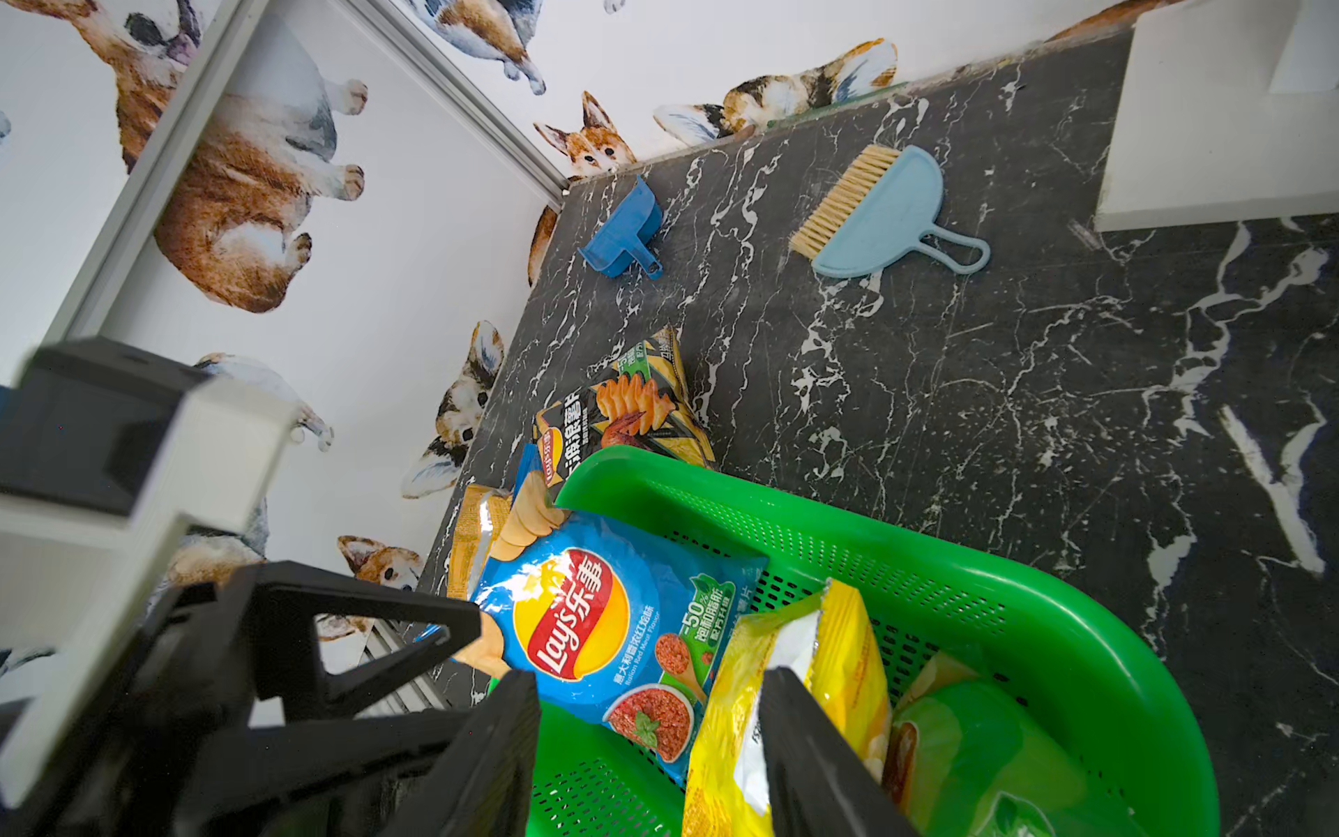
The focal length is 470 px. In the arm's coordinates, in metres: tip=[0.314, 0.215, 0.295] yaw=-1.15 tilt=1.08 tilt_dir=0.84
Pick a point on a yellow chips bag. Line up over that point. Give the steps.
Yellow chips bag: at (816, 637)
Where the gripper would land: (907, 689)
Gap right in the image ≈ 0.006 m (as if seen from straight overhead; perspective puts the point's pixel left of the landing spot)
Gap up in the image ≈ 0.015 m
Image right, in the arm's axes = (cos(yaw), sin(yaw)) = (cos(-1.15), sin(-1.15)) = (0.408, -0.913)
Image up, in the arm's axes = (-sin(yaw), cos(yaw)) = (0.913, 0.408)
Move = gap right × image right + gap up × image up = 0.006 × (0.408, -0.913) + 0.015 × (0.913, 0.408) = (0.016, 0.001) m
Goal = tip + move = (0.314, 0.215) + (0.016, 0.001) = (0.330, 0.216) m
Length of the move = √(0.016² + 0.001²) = 0.016 m
Lined up before the move (within 0.02 m)? 0.016 < 0.02, so yes
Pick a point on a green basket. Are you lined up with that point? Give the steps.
Green basket: at (955, 597)
Where the gripper would land: (907, 689)
Gap right in the image ≈ 0.037 m
Gap up in the image ≈ 0.039 m
Image right, in the arm's axes = (cos(yaw), sin(yaw)) = (cos(-1.15), sin(-1.15)) = (0.408, -0.913)
Image up, in the arm's axes = (-sin(yaw), cos(yaw)) = (0.913, 0.408)
Move = gap right × image right + gap up × image up = 0.037 × (0.408, -0.913) + 0.039 × (0.913, 0.408) = (0.051, -0.018) m
Goal = tip + move = (0.314, 0.215) + (0.051, -0.018) = (0.365, 0.197) m
Length of the move = √(0.051² + (-0.018)²) = 0.054 m
Lined up (within 0.02 m)? 0.054 ≥ 0.02, so no
